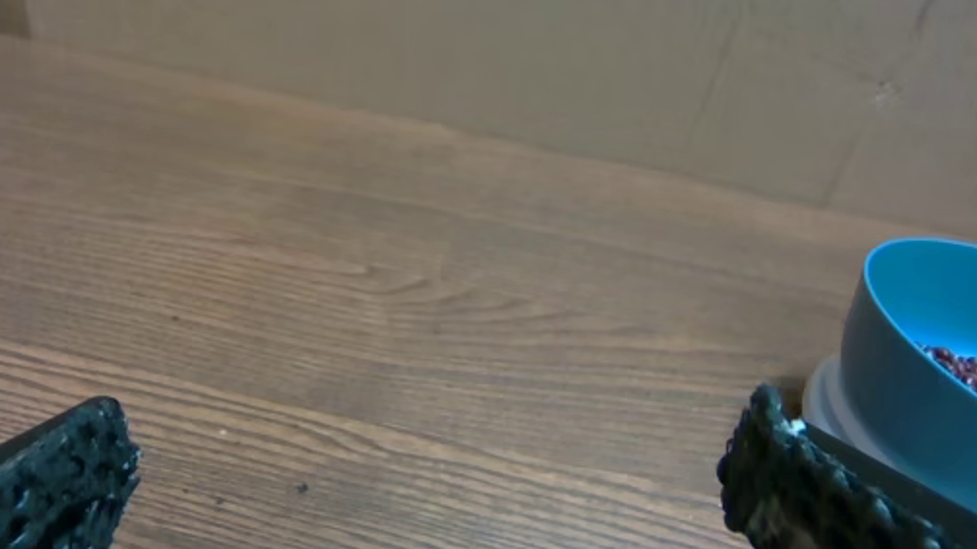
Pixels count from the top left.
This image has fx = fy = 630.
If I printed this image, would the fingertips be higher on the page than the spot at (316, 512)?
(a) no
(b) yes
(b)
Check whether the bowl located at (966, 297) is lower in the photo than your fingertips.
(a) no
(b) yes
(a)
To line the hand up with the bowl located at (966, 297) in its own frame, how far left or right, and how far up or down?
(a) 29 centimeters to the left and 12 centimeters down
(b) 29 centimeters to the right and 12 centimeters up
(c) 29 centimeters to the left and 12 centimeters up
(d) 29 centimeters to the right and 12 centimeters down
(d)
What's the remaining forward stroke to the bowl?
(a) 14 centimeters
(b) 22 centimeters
(b)
